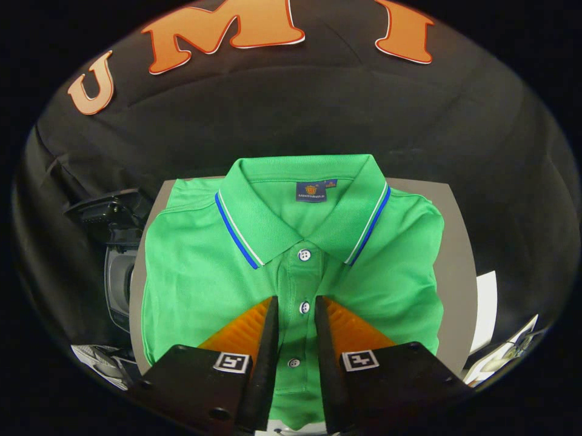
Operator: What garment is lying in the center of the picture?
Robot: A polo shirt
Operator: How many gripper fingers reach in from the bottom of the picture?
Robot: Two
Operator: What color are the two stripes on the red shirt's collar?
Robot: The shirt is green; its collar stripes are blue and white.
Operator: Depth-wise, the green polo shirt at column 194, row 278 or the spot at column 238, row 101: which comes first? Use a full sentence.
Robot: Comparing the green polo shirt at column 194, row 278 and the spot at column 238, row 101, the smaller distance from the camera belongs to the green polo shirt at column 194, row 278.
